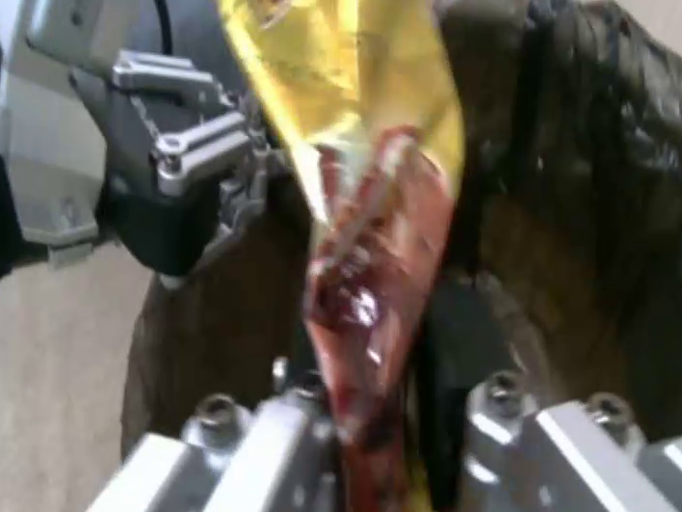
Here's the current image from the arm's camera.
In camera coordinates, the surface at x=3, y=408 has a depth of 66.7 centimetres.
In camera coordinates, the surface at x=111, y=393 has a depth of 67.0 centimetres.
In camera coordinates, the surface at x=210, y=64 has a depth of 62.0 centimetres.
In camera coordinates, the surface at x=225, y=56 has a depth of 62.8 centimetres.
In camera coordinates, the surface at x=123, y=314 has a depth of 74.9 centimetres.
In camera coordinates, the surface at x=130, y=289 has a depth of 78.3 centimetres.
